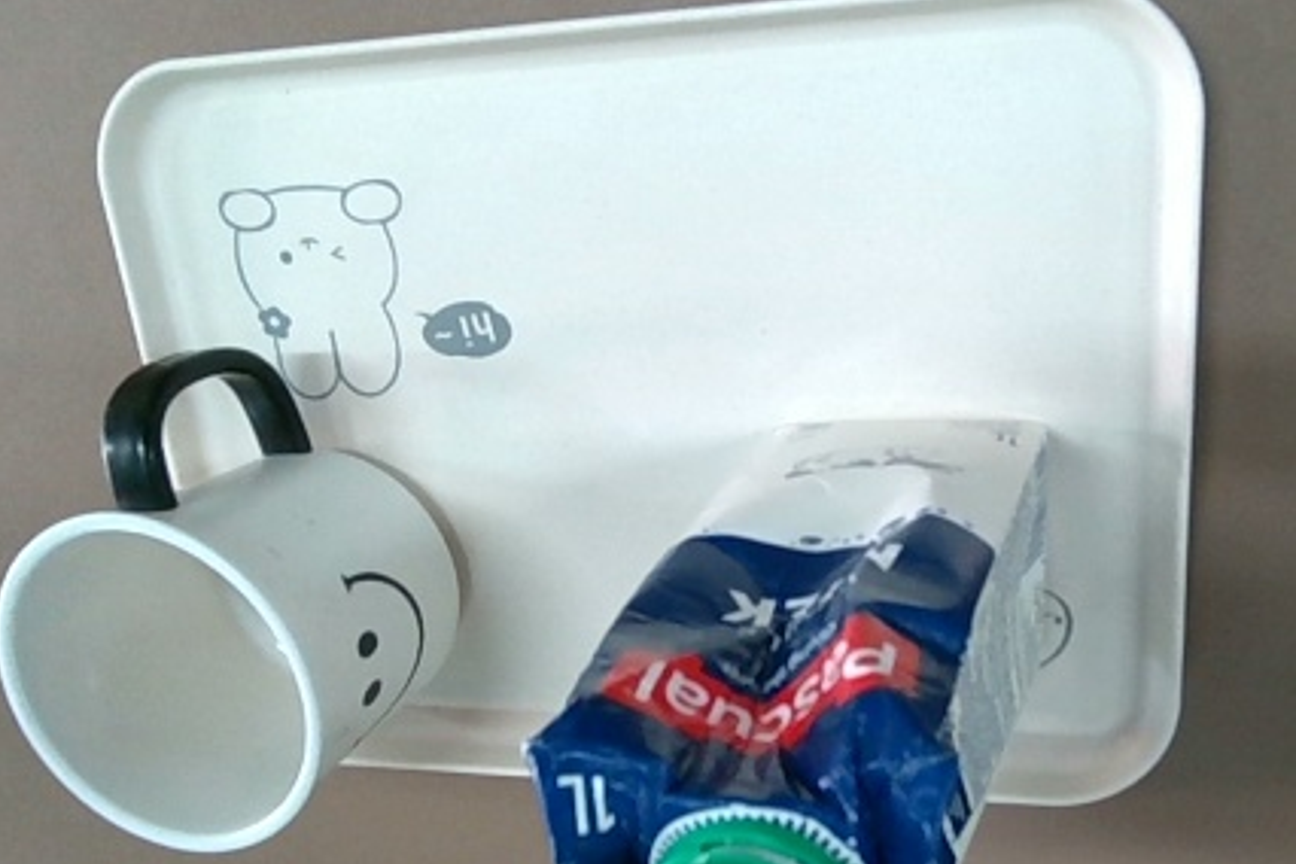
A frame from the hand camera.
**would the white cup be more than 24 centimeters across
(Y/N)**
N

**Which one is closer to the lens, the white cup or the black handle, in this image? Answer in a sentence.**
That would be the black handle.

